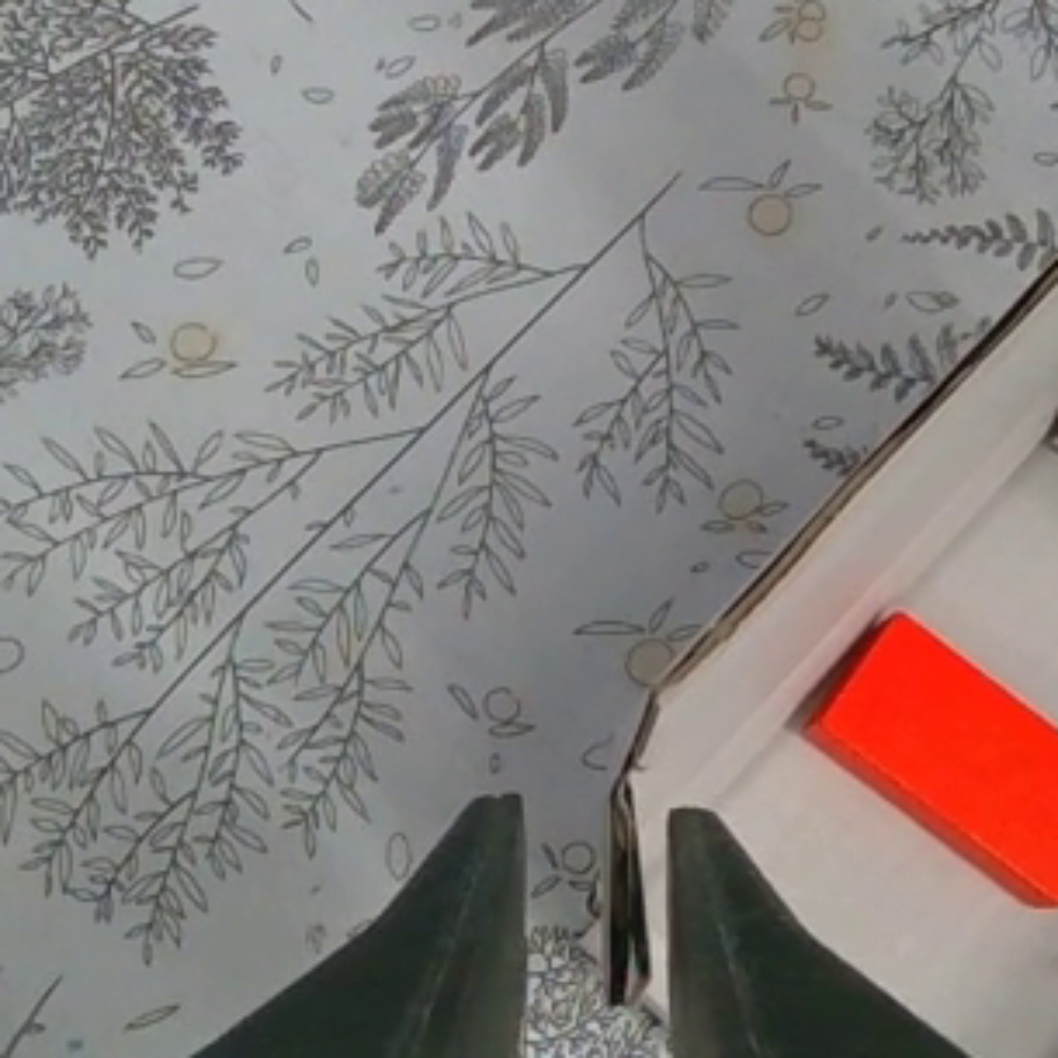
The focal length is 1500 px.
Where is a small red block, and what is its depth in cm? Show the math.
Pixel: (927, 730)
Edge pixels: (924, 825), (1018, 701)
Size in pixels = √((1018 - 924)² + (825 - 701)²) = 156 px
Actual size ≈ 2.6 cm
Distance = focal length · actual size / size in pixels = 1500 · 2.6 / 156 = 25.0 cm
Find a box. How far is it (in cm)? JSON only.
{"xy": [1052, 522], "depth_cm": 27.2}
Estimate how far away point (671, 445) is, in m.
0.267
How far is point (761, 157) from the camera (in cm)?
28.0
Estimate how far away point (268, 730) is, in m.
0.248
